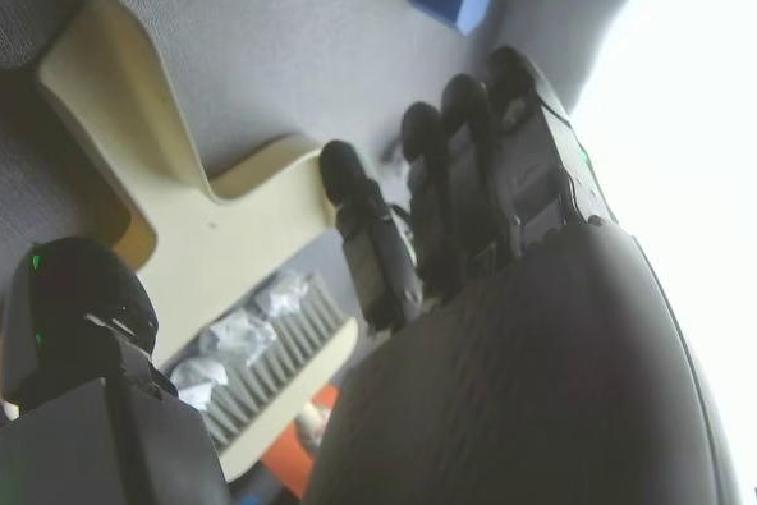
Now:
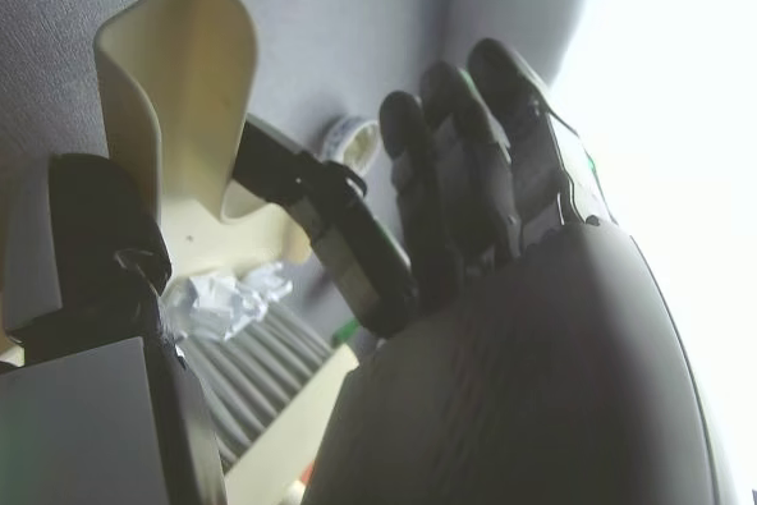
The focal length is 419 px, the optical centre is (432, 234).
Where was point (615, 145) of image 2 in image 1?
[622, 163]
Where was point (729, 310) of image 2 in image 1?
[719, 310]
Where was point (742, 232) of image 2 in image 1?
[728, 240]
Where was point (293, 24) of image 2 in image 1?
[390, 67]
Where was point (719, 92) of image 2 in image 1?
[705, 124]
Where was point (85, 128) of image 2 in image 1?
[271, 133]
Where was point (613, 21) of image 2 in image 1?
[622, 66]
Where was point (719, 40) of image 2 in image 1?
[704, 84]
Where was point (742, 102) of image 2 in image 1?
[724, 133]
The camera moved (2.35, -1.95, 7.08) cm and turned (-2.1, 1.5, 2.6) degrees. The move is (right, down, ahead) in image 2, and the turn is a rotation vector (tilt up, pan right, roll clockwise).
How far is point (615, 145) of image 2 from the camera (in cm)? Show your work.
Same point in image 1: (622, 163)
Lens distortion: small
Corrected for the turn = (622, 163) rotated by (2.1, -1.5, -2.6) degrees = (607, 140)
Disparity in x = 607 - 615 = -8 px, too small to triangulate
Depth ≈ 32.4 cm
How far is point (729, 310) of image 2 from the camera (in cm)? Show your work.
Same point in image 1: (719, 310)
Lens distortion: small
Corrected for the turn = (719, 310) rotated by (2.1, -1.5, -2.6) degrees = (704, 281)
Disparity in y = 281 - 310 = -29 px
Pixels from centre = 281 - 234 = 47 px
Depth = (focal length * move down - pixels from centre * move ahead) / disparity = (419 * (-1.95) - 47 * 7.08) / (-29) = (-817.05 - 332.76) / (-29) = -1149.81 / (-29) = 39.6 cm
